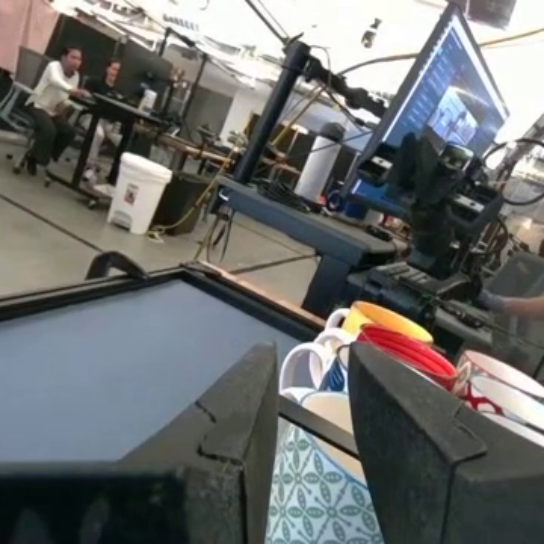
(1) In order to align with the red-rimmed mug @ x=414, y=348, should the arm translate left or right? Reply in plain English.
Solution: Going by the photo, right.
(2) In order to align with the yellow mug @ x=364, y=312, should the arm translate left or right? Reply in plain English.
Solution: Going by the photo, right.
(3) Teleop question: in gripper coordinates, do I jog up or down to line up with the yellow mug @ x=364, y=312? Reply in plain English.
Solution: It's down.
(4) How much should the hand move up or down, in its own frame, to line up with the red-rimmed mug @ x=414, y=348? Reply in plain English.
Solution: It's 14.5 centimeters down.
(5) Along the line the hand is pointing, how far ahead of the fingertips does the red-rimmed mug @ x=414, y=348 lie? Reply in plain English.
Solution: It's 27.5 centimeters.
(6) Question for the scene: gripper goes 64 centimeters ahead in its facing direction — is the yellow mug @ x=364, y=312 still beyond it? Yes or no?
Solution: no
